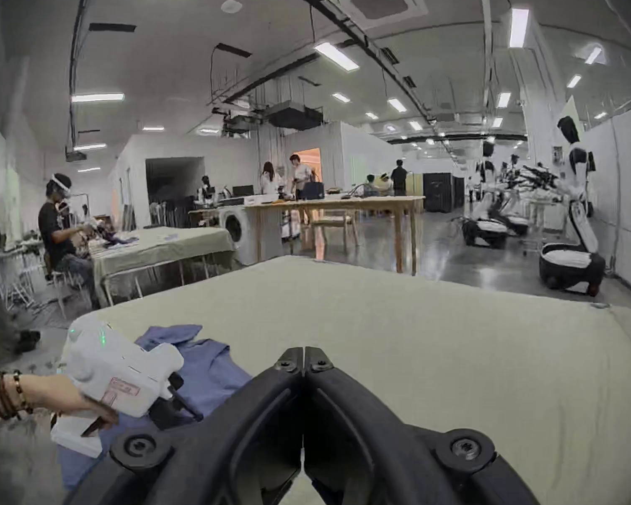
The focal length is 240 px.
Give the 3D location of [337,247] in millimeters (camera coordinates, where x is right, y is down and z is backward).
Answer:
(339, -77, -3646)

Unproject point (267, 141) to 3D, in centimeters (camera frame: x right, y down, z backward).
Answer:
(-165.4, -387.6, -763.3)

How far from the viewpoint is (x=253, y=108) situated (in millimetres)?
6625

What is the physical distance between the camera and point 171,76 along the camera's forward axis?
4501 millimetres

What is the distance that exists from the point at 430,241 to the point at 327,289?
10.936 ft

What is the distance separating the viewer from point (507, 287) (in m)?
1.692

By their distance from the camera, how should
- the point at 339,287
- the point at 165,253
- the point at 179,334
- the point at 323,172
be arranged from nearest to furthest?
the point at 179,334 → the point at 339,287 → the point at 165,253 → the point at 323,172

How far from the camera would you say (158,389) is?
0.689ft

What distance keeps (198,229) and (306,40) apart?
5.470 m

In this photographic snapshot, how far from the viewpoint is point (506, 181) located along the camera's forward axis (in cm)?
255.7

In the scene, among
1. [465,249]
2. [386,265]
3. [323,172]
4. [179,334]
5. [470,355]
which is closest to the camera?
[470,355]

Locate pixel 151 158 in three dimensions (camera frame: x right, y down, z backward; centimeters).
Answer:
(-463.4, -267.0, -534.3)

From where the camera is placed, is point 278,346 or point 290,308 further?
point 290,308

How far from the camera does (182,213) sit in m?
6.168

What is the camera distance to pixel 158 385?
0.216 meters

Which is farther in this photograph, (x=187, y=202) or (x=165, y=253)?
(x=187, y=202)

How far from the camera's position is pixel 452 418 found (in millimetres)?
277

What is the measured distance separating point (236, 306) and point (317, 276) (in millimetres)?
383

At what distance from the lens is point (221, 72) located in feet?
17.279

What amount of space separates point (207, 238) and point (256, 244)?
0.876m

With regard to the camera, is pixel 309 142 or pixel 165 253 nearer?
pixel 165 253

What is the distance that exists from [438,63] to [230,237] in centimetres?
780.6

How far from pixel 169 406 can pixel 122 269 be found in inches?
60.12
